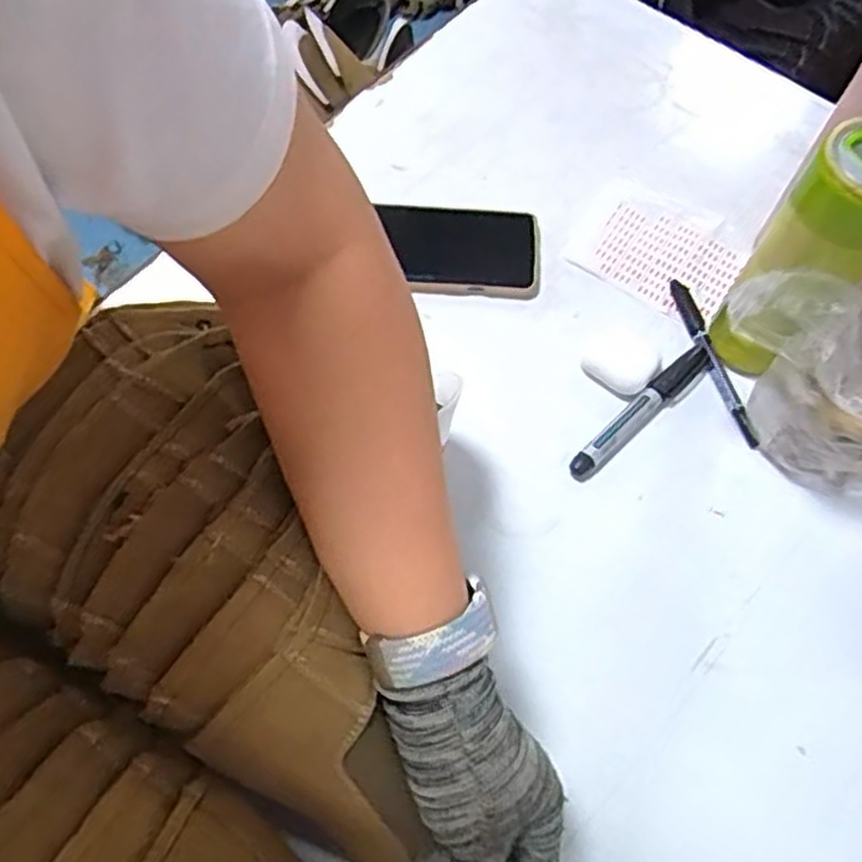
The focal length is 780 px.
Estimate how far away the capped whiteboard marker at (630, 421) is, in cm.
55.1
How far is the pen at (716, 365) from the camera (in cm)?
57.2
